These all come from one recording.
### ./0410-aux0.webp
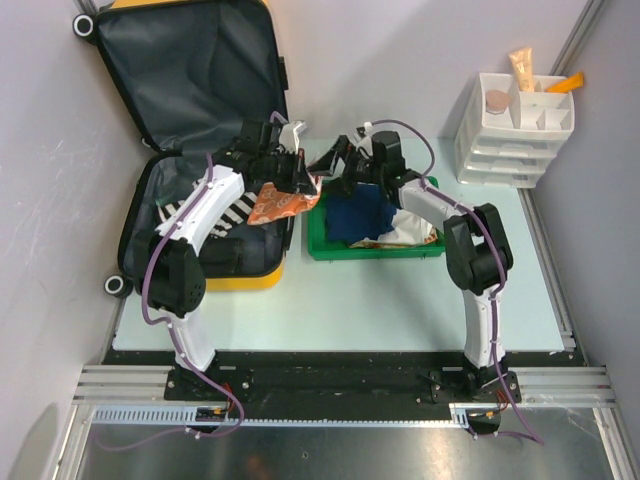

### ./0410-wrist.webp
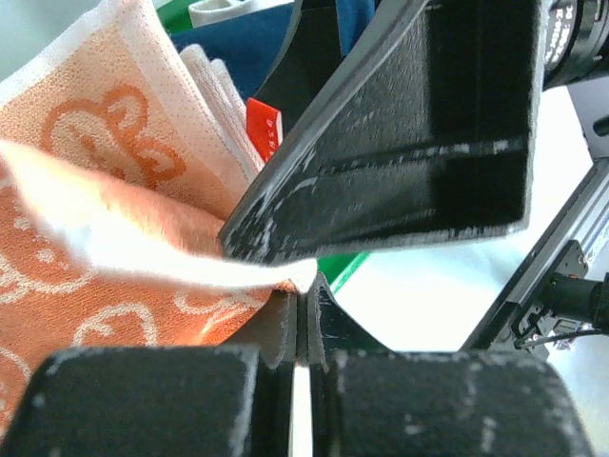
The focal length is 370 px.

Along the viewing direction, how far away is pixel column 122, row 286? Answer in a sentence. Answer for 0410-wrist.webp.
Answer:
Pixel column 122, row 286 lies at roughly 13.9 centimeters from the camera.
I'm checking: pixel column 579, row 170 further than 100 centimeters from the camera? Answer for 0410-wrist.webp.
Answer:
No.
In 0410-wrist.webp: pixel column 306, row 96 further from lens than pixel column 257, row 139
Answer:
Yes.
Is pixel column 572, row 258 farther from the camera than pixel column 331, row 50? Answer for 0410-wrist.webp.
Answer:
Yes.
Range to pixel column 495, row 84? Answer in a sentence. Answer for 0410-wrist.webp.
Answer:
The z-distance from the camera to pixel column 495, row 84 is 9.2 centimeters.
